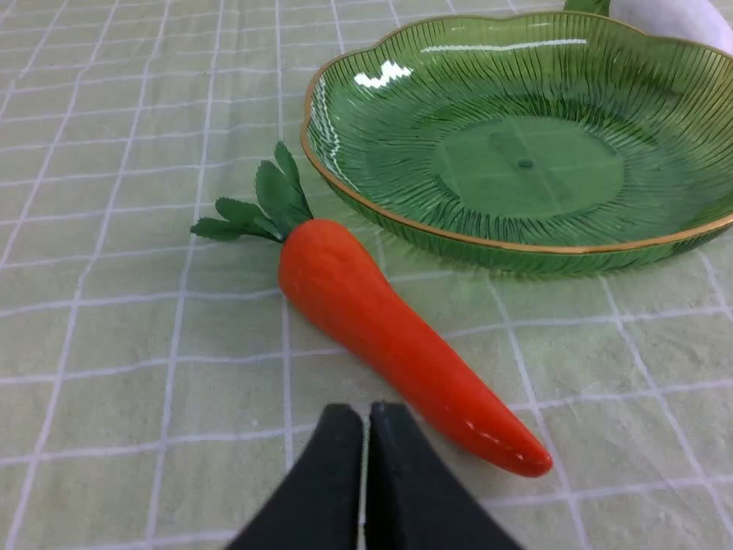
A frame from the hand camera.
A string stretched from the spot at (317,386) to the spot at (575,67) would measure 28.2 centimetres.
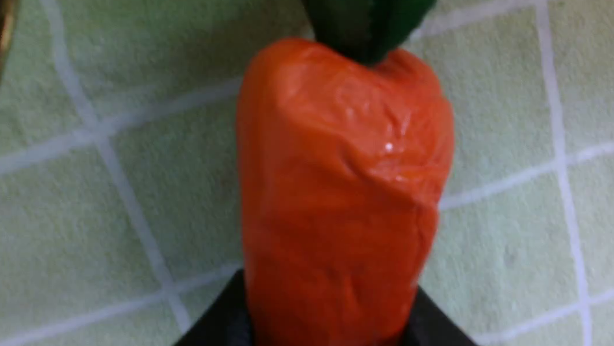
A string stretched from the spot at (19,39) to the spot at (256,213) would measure 5.5 centimetres.
